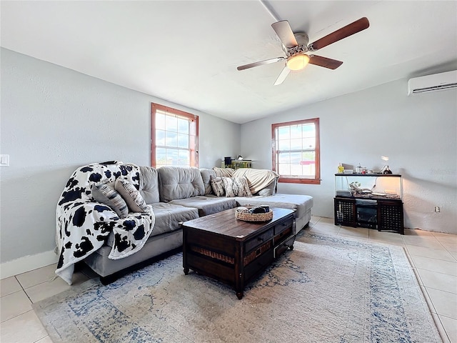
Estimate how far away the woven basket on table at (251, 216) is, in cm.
208.4
